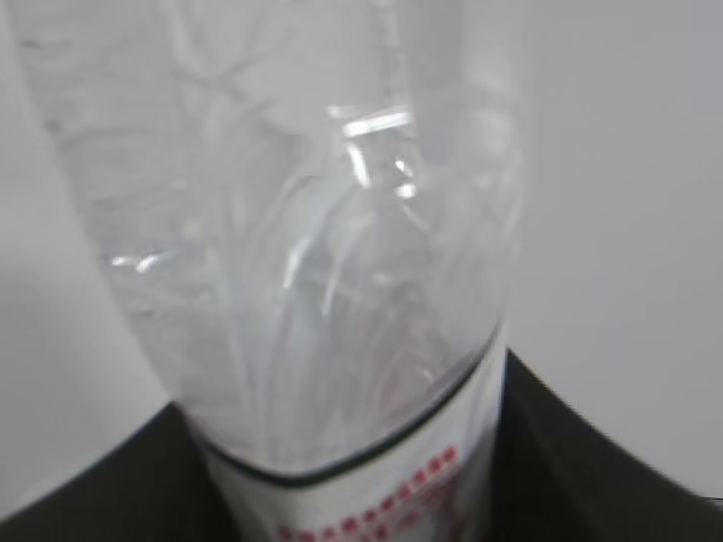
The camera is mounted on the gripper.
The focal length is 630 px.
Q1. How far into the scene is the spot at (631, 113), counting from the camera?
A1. 292 mm

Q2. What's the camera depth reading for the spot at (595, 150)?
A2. 297 mm

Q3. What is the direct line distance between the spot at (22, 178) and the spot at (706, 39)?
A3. 325 mm

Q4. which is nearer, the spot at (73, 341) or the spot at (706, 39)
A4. The spot at (706, 39)

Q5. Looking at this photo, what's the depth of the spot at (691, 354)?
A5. 317 mm

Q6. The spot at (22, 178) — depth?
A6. 302 mm

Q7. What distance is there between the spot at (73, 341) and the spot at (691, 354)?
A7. 315 mm

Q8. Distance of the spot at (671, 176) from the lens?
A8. 295 mm

